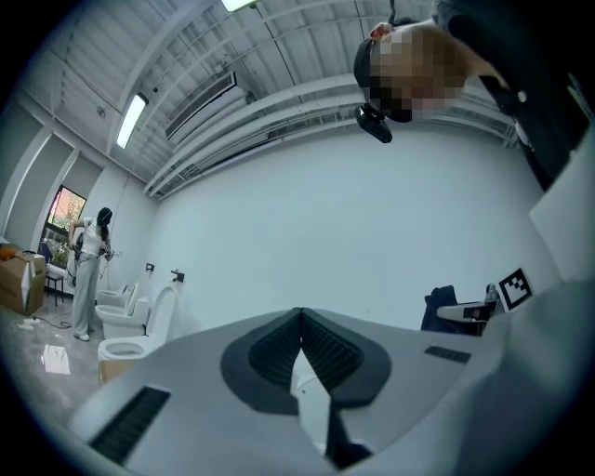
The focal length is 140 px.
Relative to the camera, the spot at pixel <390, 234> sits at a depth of 70.6 cm.
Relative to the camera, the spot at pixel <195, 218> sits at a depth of 150.8 cm.
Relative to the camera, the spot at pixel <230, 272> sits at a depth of 102.1 cm.
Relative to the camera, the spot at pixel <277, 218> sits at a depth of 102.6 cm.
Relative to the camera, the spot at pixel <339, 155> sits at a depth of 102.7 cm.
